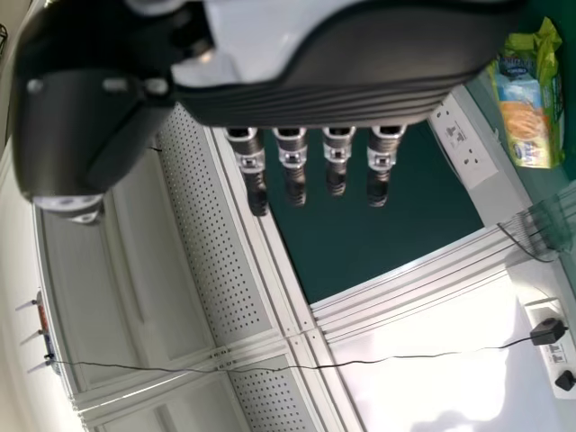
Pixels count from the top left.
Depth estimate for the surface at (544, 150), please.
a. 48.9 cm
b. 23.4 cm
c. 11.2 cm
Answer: b
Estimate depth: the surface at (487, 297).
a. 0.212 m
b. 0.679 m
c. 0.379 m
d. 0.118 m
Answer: b
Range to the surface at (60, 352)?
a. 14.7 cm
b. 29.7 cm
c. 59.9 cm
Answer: c
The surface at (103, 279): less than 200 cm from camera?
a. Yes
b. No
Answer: a
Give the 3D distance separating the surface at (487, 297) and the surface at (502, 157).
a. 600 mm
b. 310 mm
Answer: b
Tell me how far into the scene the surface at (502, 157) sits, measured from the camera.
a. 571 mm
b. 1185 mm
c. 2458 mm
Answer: a
